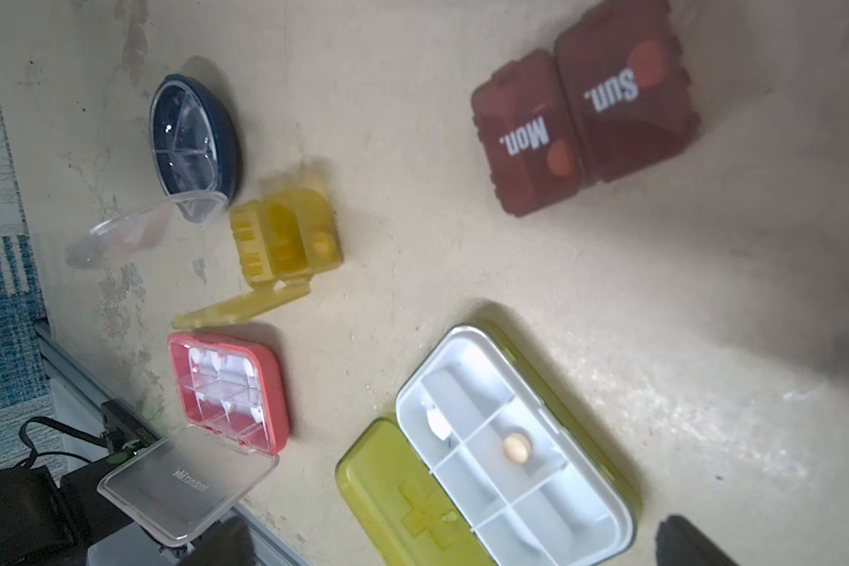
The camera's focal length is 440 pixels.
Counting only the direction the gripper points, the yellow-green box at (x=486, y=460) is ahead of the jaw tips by 64 millimetres.
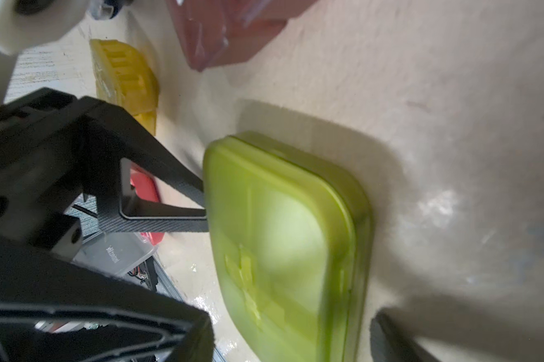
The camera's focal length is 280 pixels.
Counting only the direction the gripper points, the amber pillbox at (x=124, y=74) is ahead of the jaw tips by 108 millimetres.
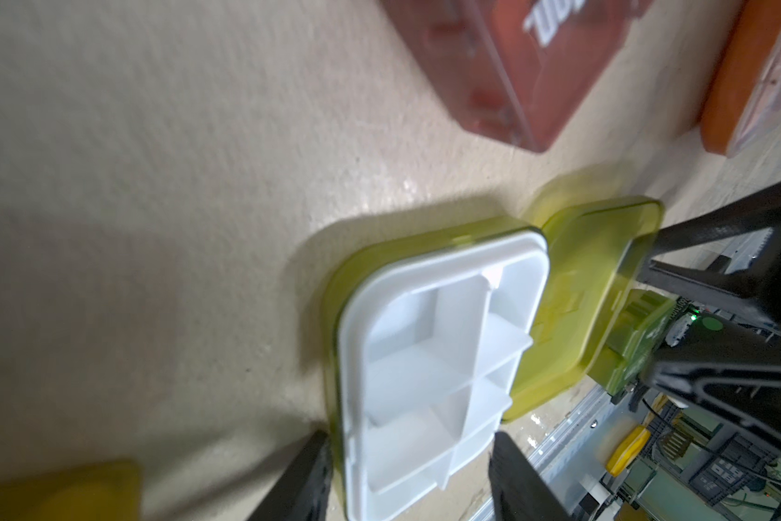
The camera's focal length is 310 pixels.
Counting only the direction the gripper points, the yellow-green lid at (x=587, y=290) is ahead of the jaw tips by 57 millimetres.
